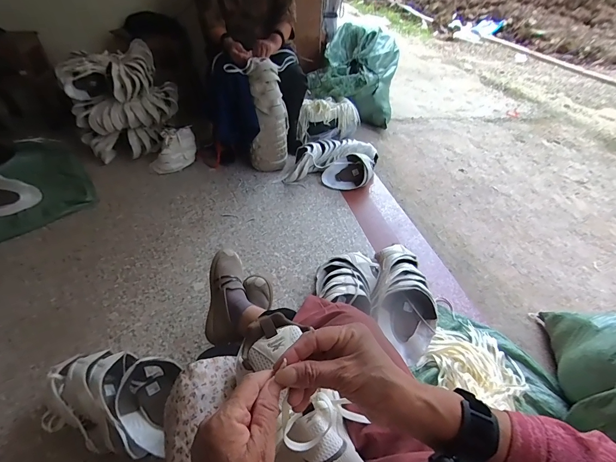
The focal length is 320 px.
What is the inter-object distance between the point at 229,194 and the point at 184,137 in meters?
0.383

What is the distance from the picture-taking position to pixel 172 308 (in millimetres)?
985

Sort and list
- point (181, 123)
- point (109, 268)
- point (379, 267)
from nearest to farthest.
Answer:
point (379, 267)
point (109, 268)
point (181, 123)

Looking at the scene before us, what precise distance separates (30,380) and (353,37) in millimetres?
2488

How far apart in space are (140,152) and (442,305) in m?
1.535

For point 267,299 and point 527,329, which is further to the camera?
point 527,329

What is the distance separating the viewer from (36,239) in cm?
118.1

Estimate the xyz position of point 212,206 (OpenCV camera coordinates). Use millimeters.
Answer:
(-408, -106, 1354)

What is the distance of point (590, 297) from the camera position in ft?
4.032

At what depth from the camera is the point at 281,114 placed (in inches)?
55.63

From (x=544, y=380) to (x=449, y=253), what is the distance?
499 millimetres

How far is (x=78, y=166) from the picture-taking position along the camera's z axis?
150.7 centimetres

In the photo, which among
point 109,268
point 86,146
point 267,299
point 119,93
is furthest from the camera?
point 86,146

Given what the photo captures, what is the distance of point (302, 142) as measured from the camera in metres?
1.776

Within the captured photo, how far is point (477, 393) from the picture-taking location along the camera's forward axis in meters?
0.791

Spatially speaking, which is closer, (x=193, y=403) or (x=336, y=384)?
(x=336, y=384)

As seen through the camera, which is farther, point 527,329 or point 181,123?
point 181,123

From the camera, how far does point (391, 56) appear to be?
2.215 m

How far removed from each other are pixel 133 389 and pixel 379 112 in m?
1.897

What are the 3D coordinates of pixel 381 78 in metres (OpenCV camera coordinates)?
(0.483, -1.000, 2.091)

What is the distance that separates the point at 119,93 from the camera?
56.82 inches

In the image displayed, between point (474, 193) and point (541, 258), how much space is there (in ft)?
1.517

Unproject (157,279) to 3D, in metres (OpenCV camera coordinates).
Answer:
(-0.502, 0.162, 1.062)
